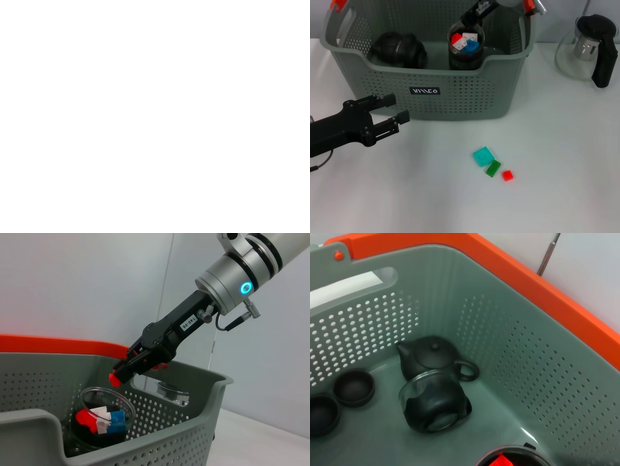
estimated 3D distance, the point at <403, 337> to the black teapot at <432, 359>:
5.8 cm
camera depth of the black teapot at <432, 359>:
36.9 cm
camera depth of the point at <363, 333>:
35.1 cm
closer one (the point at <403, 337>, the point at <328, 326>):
the point at <328, 326>
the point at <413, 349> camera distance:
37.9 cm
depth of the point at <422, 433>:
36.3 cm
